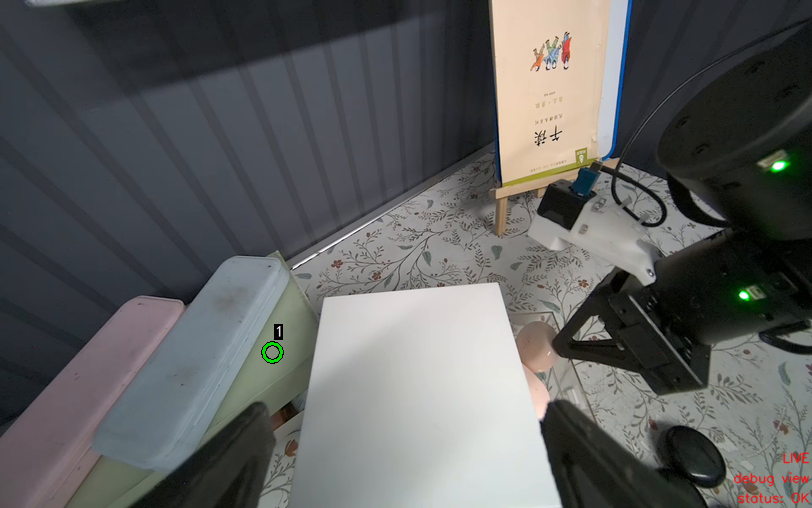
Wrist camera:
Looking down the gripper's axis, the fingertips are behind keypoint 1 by 16cm.
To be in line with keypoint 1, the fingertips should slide 14cm to the left.
